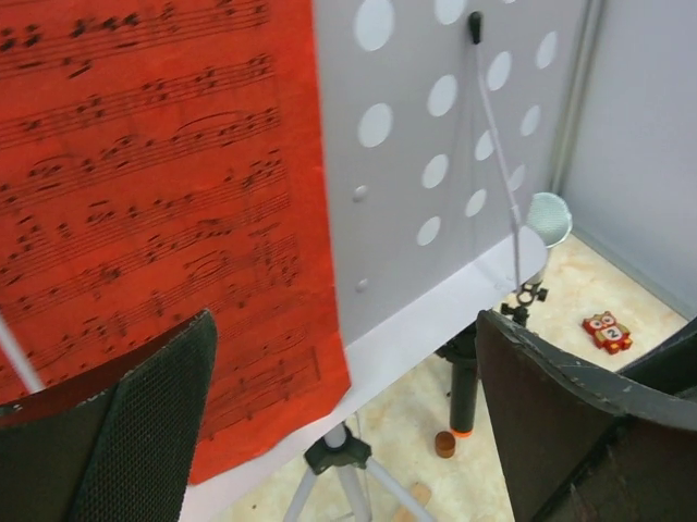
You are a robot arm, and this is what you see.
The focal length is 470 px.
To slide the red page at pixel (99, 124) away from the centre of the photo, which side of it should you push on, right or left? Answer: right
Dragging both straight at the camera, does the tripod leg at pixel (375, 468) reach it after the red page at pixel (99, 124)? Answer: yes
If rows were numbered upward starting from the bottom edge, which of the silver tripod at pixel (340, 451) or the red page at pixel (99, 124) would be in a higher-numbered row? Answer: the red page
Suppose a lens blur is added that grows stronger with distance from the camera. Which of the red page at pixel (99, 124) or the silver tripod at pixel (340, 451) would be more blurred? Answer: the silver tripod
Would pushing the silver tripod at pixel (340, 451) to the left, as seen from the camera, move it toward the red page at pixel (99, 124)? Answer: yes
